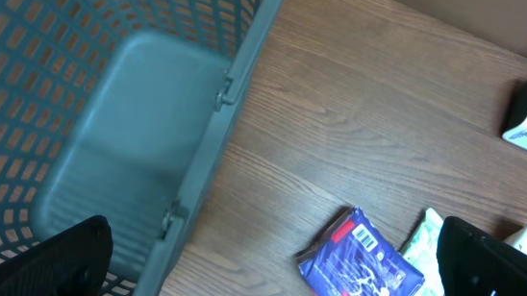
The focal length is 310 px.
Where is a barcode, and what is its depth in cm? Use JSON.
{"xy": [361, 233], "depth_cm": 42.4}
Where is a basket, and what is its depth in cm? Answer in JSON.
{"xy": [112, 37], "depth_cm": 49.4}
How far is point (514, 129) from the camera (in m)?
0.488
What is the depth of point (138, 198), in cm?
47.0
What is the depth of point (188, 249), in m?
0.477
